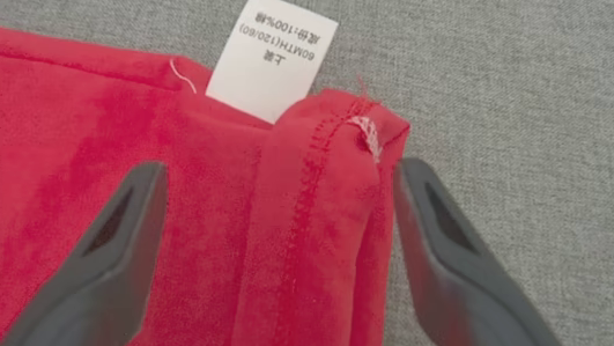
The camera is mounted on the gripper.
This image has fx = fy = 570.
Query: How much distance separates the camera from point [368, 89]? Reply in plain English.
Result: The camera is separated from point [368, 89] by 17.4 centimetres.
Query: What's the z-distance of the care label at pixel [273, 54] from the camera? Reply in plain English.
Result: From where the picture was taken, the care label at pixel [273, 54] is about 15.9 centimetres away.
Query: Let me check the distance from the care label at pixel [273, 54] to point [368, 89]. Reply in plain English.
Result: From the care label at pixel [273, 54] to point [368, 89] it is 3.3 centimetres.
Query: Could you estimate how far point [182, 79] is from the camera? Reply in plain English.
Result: The distance from the camera to point [182, 79] comes out to 16.0 centimetres.
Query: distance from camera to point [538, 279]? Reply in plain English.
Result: Point [538, 279] is at a depth of 15.7 centimetres.
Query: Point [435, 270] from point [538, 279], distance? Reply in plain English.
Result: A string stretched from point [435, 270] to point [538, 279] would measure 8.5 centimetres.
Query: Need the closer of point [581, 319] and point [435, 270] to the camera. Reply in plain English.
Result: Looking at point [581, 319] and point [435, 270], what sits nearer the lens is point [435, 270].
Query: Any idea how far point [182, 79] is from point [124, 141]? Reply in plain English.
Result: The straight-line distance between point [182, 79] and point [124, 141] is 2.4 centimetres.
